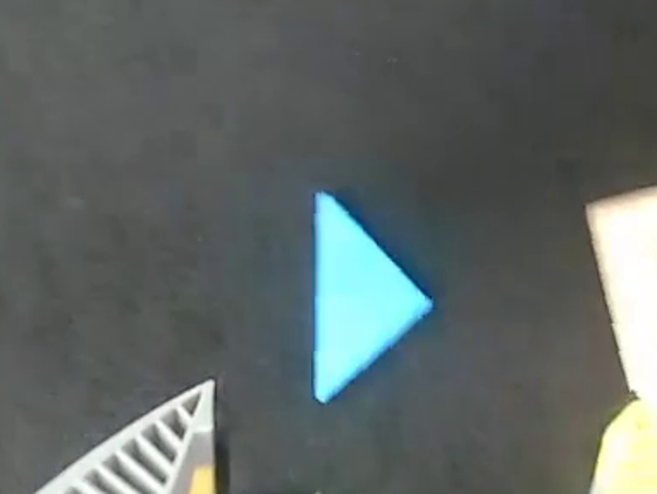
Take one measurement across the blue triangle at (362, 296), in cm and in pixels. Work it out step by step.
Physical span ≈ 2.6 cm
Endpoints: (313, 296), (430, 296)
Span in the image = 430 - 313 = 117 px
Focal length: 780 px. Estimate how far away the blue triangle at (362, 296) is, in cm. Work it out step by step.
Distance from the camera = focal length · physical span / span in the image = 780 · 2.6 / 117 = 17.3 cm
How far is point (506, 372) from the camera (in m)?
0.18
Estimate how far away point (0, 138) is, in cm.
19.1
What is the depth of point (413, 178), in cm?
17.7
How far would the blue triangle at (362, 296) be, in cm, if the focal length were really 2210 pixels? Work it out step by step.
Distance from the camera = focal length · physical span / span in the image = 2210 · 2.6 / 117 = 49.1 cm
